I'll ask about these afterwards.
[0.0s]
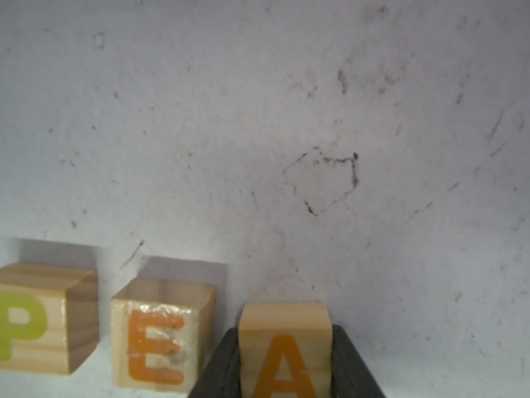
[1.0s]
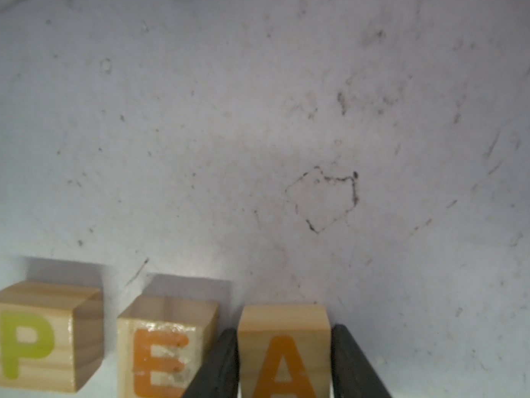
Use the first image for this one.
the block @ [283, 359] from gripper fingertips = 0.5 inches.
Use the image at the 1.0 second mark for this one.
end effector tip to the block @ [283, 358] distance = 0.5 inches.
